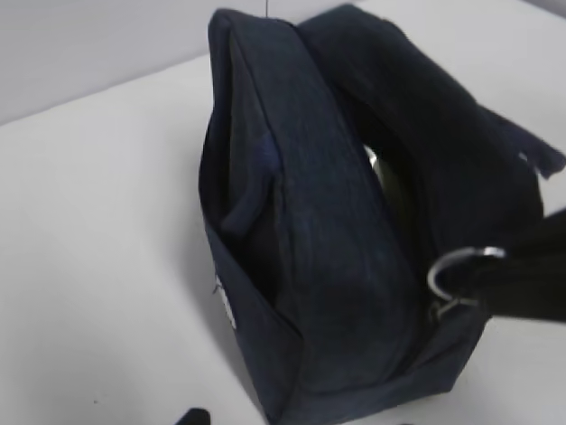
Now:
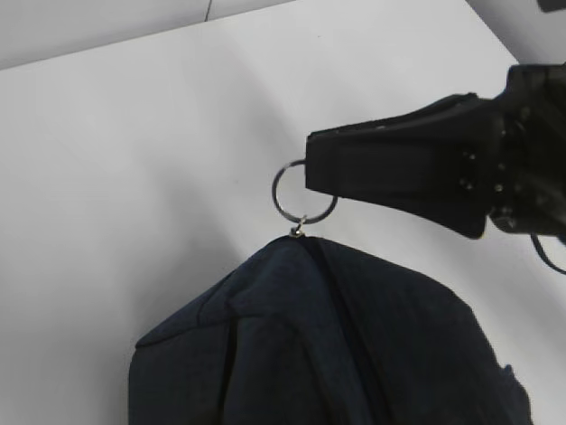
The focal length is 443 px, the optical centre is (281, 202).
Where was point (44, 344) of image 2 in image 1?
[169, 200]
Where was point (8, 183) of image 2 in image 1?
[146, 109]
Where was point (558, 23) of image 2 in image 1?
out of view
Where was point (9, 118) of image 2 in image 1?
[147, 74]
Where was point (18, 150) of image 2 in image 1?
[152, 91]
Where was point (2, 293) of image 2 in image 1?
[141, 170]
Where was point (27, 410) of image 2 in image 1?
[157, 240]
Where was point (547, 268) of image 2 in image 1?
out of view
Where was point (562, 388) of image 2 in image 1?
out of view
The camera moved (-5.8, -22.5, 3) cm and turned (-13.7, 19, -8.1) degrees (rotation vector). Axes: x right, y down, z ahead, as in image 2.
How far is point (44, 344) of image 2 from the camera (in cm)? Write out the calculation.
Same point in image 1: (169, 200)
Lens distortion: small
Without the rotation = (169, 200) rotated by (13.7, -19, 8.1) degrees = (-7, 51)
Parallax in y = 51 − 344 = -293 px
Pixels from centre = 51 − 202 = -151 px
Depth = (focal length × move down − pixels from centre × move ahead) / parallax = (443 × (-22.5) − (-151) × 3) / (-293) = (-9967.5 − (-453)) / (-293) = -9514.5 / (-293) = 32.5 cm
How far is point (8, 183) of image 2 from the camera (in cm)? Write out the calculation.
Same point in image 1: (146, 109)
Lens distortion: small
Without the rotation = (146, 109) rotated by (13.7, -19, 8.1) degrees = (-37, -78)
Parallax in y = -78 − 183 = -261 px
Pixels from centre = -78 − 202 = -280 px
Depth = (focal length × move down − pixels from centre × move ahead) / parallax = (443 × (-22.5) − (-280) × 3) / (-261) = (-9967.5 − (-840)) / (-261) = -9127.5 / (-261) = 35.0 cm
